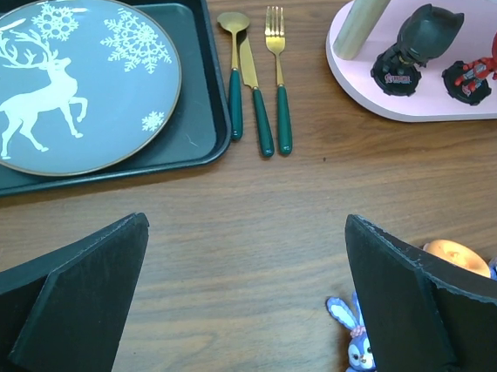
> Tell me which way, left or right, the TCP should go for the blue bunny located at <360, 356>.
Right.
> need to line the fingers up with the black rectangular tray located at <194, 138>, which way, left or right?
Left.
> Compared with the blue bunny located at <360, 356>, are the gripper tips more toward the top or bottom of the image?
Top.
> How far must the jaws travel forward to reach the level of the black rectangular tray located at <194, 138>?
Approx. 178 mm.
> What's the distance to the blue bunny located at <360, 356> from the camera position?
Approx. 277 mm.
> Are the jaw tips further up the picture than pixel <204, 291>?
Yes.
